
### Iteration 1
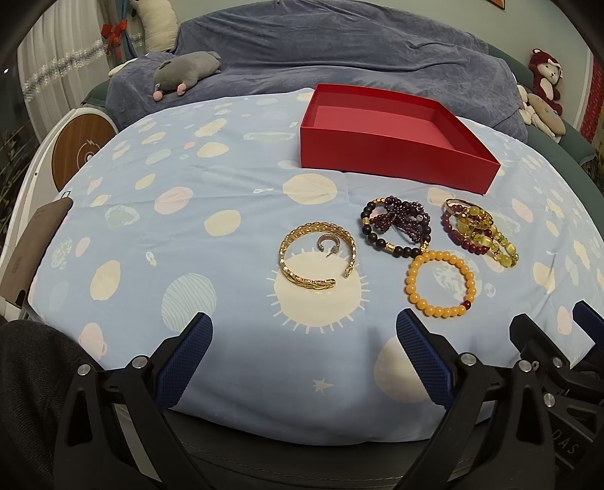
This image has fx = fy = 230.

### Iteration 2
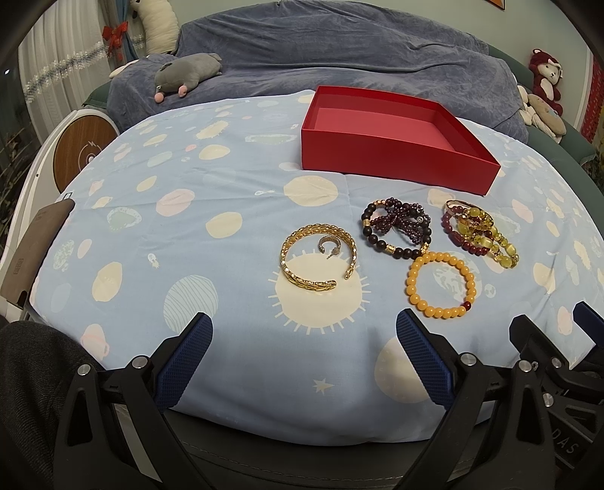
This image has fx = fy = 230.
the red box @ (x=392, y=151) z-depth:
21.4 cm
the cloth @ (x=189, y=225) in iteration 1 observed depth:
20.0 cm
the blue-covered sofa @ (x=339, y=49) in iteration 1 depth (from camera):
91.9 cm
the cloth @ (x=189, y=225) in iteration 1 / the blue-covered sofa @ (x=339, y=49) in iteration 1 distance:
130.6 cm
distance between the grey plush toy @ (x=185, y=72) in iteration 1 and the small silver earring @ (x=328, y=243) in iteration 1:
113.6 cm
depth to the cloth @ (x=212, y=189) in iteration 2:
23.8 cm
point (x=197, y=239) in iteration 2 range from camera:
19.3 cm
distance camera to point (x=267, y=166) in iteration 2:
26.0 cm
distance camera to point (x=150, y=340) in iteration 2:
13.3 cm
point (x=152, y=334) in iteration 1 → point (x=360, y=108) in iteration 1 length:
46.7 cm
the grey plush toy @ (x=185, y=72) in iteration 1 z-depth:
75.7 cm
